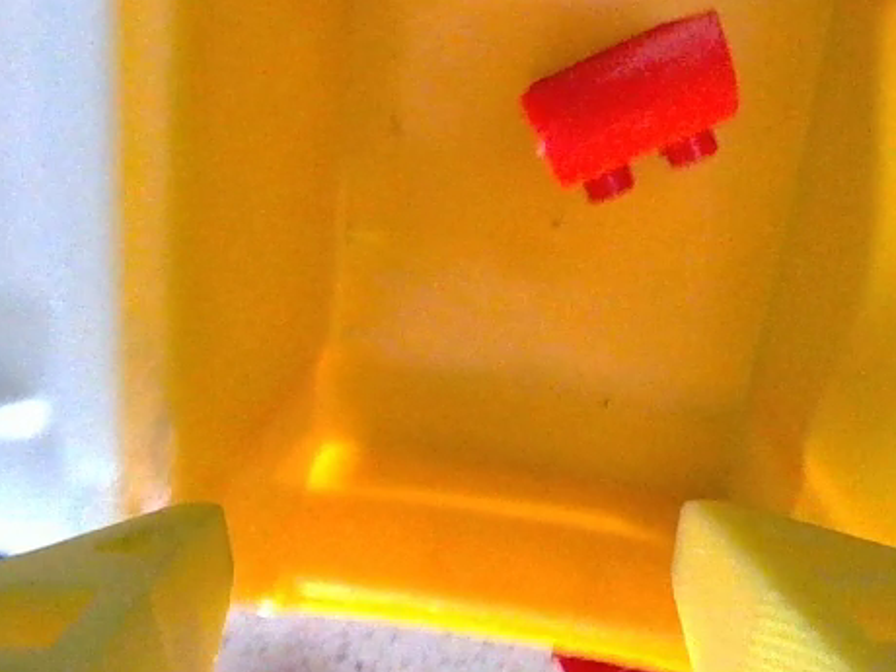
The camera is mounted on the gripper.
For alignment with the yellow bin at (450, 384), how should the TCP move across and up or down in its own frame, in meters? It's 0.001 m to the right and 0.036 m down.
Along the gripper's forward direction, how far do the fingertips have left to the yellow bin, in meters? 0.083 m ahead.
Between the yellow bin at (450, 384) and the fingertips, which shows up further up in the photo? The yellow bin at (450, 384) is further up in the photo.
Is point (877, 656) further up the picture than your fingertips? No.
